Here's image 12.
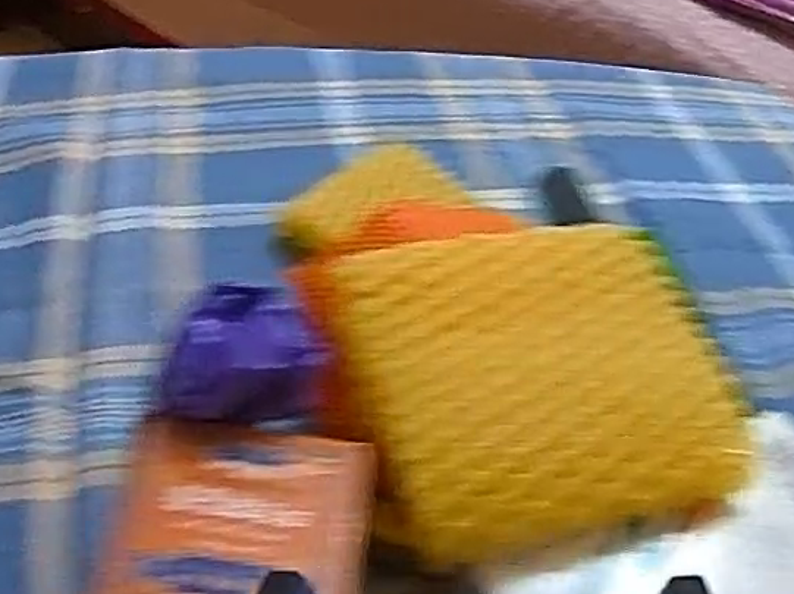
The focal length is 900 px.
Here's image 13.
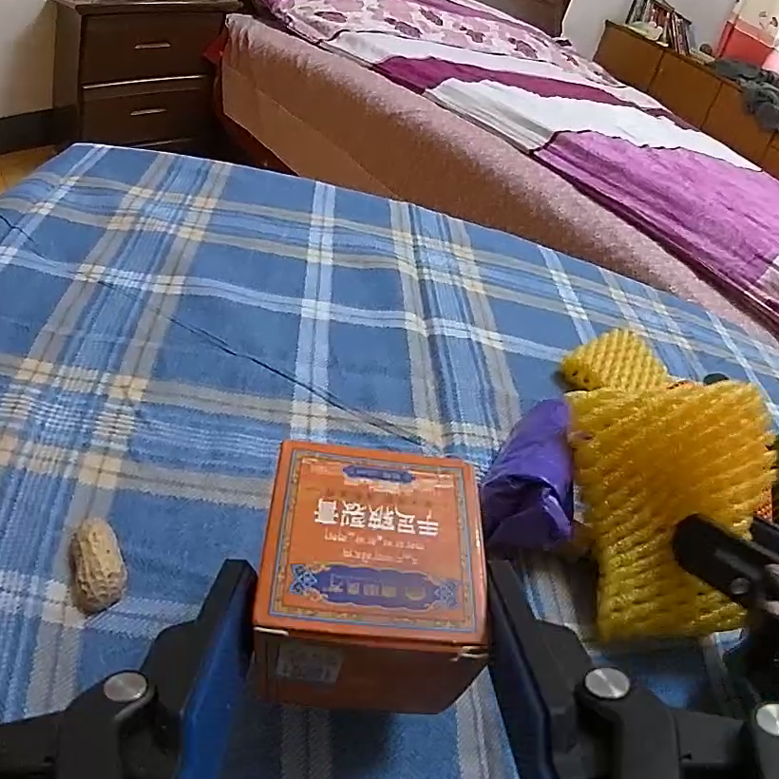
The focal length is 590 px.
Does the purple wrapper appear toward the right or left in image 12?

Left.

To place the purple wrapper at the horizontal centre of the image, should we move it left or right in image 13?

Left.

